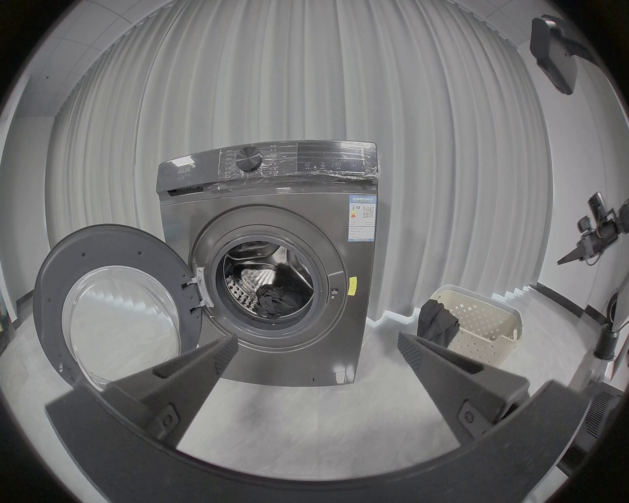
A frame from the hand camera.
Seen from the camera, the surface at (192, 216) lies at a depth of 38 cm.
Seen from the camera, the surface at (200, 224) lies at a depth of 39 cm.
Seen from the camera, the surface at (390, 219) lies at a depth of 78 cm.
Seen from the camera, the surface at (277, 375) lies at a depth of 55 cm.
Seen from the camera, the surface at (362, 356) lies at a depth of 73 cm.
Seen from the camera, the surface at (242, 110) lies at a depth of 68 cm.
